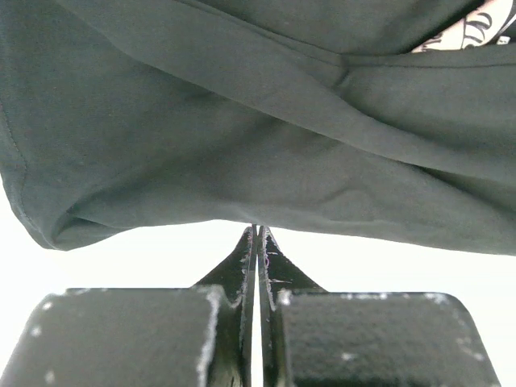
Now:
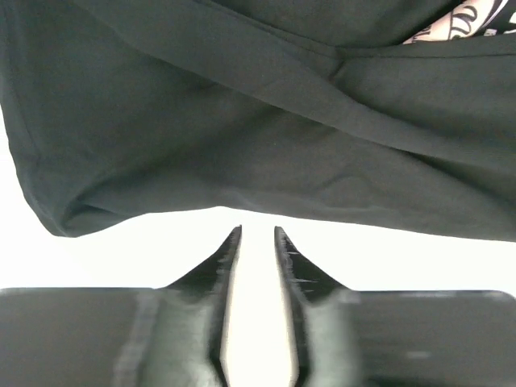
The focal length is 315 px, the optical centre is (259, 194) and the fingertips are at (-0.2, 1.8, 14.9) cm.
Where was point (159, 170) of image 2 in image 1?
[154, 182]
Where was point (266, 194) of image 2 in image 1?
[266, 208]
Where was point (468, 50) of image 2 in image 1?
[479, 59]
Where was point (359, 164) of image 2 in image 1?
[363, 177]
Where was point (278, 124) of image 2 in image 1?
[279, 136]
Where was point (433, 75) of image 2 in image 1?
[442, 85]
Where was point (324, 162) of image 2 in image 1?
[327, 175]
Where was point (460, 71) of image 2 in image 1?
[471, 81]
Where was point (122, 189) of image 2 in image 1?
[114, 202]
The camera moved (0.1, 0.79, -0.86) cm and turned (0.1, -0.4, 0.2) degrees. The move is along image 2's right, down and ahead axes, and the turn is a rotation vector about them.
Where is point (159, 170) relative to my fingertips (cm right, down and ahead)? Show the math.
In image 1: (154, 182)
Lens distortion: small
With the camera's turn undone = (154, 182) rotated by (-0.1, 0.4, -0.2) degrees = (156, 183)
Shift in y = 183 − 170 = 13 px
Pixels from centre = 183 − 194 = -11 px
Depth = (focal length × move down − pixels from centre × move ahead) ÷ shift = (315 × 0.79 − (-11) × (-0.86)) ÷ 13 = (248.85 − 9.46) ÷ 13 = 239.39 ÷ 13 = 18.4 cm
Right of the camera = (x − centre x) × depth ÷ focal length = (159 − 259) × 18.4 ÷ 315 = -5.8 cm
Down from the camera = (y − centre y) × depth ÷ focal length = (170 − 194) × 18.4 ÷ 315 = -1.4 cm
From the fingertips = (right, down, depth) − fingertips = (-5.8, -1.4, 18.4) − (-0.2, 1.8, 14.9) = (-5.6, -3.2, 3.5) cm
Between the fingers? no
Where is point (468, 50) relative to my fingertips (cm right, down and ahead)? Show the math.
In image 1: (479, 59)
Lens distortion: small
With the camera's turn undone = (479, 59) rotated by (-0.1, 0.4, -0.2) degrees = (482, 58)
Shift in x = 482 − 468 = 14 px
Pixels from centre = 482 − 259 = 223 px
Depth = (focal length × move right − pixels from centre × move ahead) ÷ shift = (315 × 0.1 − 223 × (-0.86)) ÷ 14 = (31.5 − (-191.78)) ÷ 14 = 223.28 ÷ 14 = 15.9 cm
Right of the camera ≈ 10.7 cm
Down from the camera ≈ -7.4 cm
From the fingertips = (right, down, depth) − fingertips = (10.7, -7.4, 15.9) − (-0.2, 1.8, 14.9) = (10.9, -9.2, 1.0) cm
Between the fingers? no
